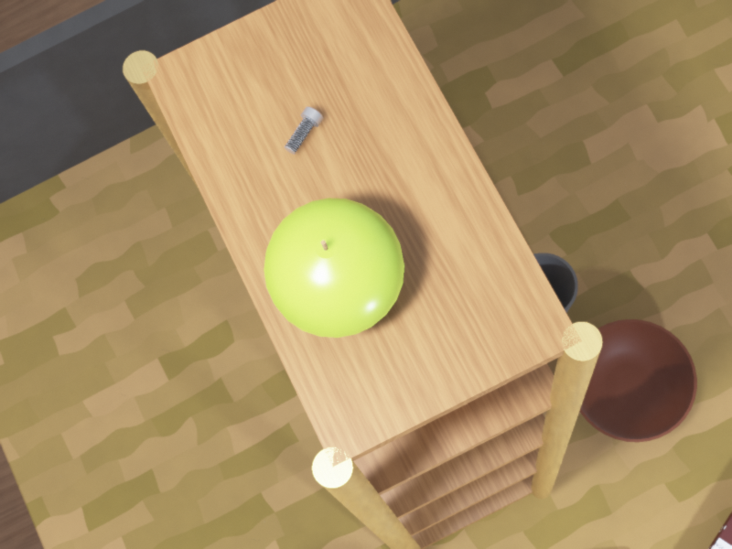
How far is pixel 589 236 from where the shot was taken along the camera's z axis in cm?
139.6

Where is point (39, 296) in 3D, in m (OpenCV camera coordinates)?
(-0.373, 0.025, 1.441)

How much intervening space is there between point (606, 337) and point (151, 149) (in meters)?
0.567

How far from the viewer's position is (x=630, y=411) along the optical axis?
1.334 m

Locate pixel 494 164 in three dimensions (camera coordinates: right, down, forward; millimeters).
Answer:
(146, -125, 1431)

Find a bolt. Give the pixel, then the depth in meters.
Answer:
(304,128), 0.728 meters

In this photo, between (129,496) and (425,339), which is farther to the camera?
(129,496)

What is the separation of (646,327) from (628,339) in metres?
0.028

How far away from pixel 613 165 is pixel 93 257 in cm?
60.0

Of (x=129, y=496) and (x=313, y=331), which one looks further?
(x=129, y=496)

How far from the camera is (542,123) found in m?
1.439

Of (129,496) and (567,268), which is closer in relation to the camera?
(567,268)

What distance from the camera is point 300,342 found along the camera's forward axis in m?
0.702

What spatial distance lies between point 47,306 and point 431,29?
0.550 meters

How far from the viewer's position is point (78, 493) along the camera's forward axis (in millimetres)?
1372

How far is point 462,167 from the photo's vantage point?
0.721 metres

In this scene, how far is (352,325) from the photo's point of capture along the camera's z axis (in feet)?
2.152

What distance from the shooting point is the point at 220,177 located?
2.410ft
